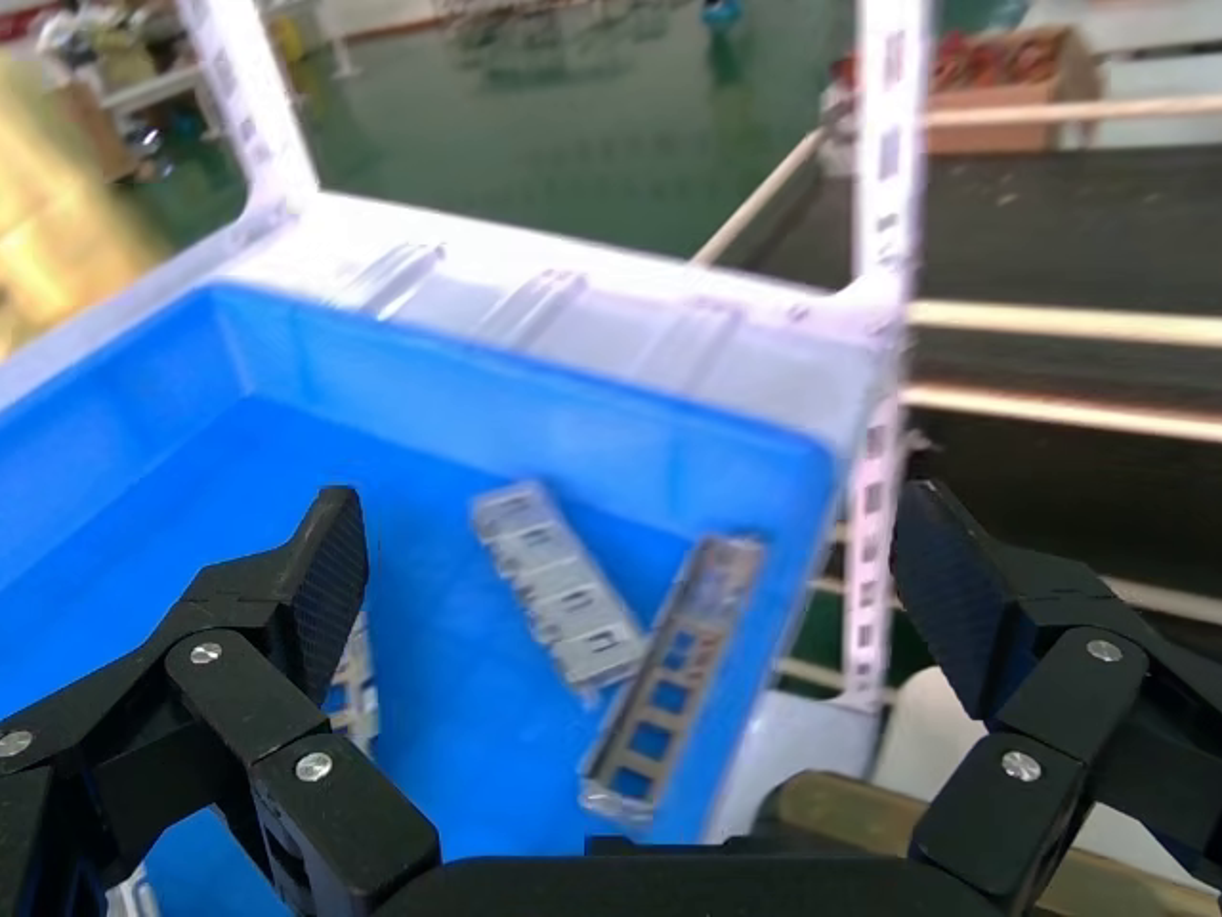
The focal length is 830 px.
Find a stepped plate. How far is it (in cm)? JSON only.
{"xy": [554, 581], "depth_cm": 36.3}
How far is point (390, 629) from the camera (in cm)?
36.8
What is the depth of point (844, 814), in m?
0.541
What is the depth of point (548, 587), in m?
0.361
